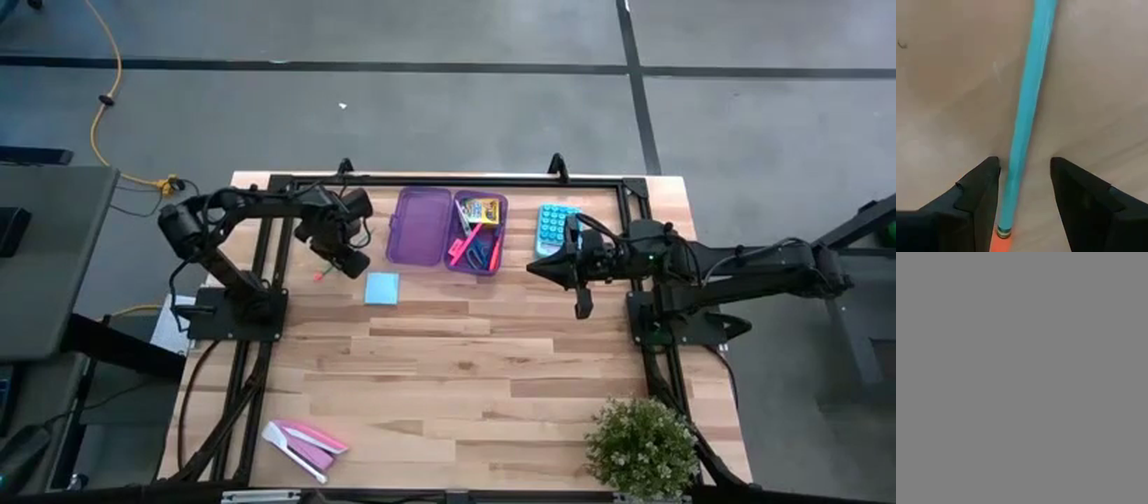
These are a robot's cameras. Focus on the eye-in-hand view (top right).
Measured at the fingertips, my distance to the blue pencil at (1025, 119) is 2.5 cm.
